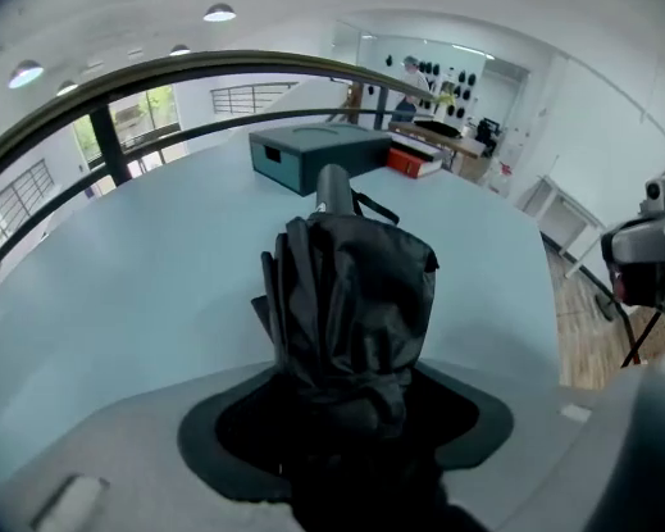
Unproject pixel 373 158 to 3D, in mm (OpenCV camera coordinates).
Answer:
(79, -213, 346)

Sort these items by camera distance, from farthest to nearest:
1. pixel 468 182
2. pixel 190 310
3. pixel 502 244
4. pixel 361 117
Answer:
pixel 361 117 → pixel 468 182 → pixel 502 244 → pixel 190 310

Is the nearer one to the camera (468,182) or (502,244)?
(502,244)

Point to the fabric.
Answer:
[347,303]

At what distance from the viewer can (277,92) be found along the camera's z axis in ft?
11.167

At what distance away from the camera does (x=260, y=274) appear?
0.179 metres

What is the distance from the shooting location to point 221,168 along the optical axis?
13.38 inches

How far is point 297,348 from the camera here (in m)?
0.099

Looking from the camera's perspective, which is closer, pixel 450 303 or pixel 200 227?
pixel 450 303

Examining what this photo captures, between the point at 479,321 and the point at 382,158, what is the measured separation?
0.355m

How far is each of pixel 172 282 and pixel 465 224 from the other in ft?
1.315

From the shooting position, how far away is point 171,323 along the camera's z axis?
138mm

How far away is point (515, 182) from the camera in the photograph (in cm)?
175.3

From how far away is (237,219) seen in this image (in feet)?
0.761

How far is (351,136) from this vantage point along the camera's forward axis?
0.297 metres

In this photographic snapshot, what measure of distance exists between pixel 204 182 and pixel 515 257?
0.542m

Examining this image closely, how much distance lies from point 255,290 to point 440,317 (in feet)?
0.563

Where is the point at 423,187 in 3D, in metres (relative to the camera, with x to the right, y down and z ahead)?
(0.179, -0.156, 0.344)
